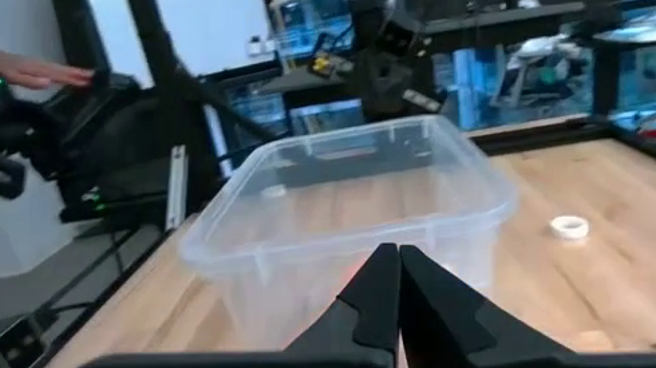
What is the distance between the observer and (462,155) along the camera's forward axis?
30.1 cm

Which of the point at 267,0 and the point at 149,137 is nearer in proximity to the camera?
the point at 149,137

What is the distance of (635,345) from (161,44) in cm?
73.0

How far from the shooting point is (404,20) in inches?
21.32

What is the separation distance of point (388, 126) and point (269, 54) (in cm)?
311.0

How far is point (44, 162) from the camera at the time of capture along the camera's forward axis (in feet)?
2.631

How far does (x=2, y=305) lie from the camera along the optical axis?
236.1 centimetres

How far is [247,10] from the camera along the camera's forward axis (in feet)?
10.514

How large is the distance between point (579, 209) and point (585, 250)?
10.1cm

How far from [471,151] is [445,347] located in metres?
0.250

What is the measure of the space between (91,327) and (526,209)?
1.680 feet

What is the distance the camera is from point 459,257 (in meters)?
0.225

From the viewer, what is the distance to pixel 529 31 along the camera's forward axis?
3.235ft

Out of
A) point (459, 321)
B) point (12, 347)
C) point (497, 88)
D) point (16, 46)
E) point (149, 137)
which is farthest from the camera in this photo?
point (497, 88)

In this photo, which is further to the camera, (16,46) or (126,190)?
(16,46)

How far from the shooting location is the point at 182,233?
675mm

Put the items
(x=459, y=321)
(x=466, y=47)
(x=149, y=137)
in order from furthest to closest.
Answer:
1. (x=466, y=47)
2. (x=149, y=137)
3. (x=459, y=321)

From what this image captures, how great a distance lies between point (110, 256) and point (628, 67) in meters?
3.209

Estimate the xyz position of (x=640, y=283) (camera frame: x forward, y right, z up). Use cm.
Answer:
(35.0, 26.8, -8.5)

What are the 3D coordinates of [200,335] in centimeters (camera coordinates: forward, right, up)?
(41.3, -12.0, -14.3)

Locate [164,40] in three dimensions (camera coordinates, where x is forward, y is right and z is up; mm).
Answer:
(714, -263, 231)

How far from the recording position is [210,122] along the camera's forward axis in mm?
793
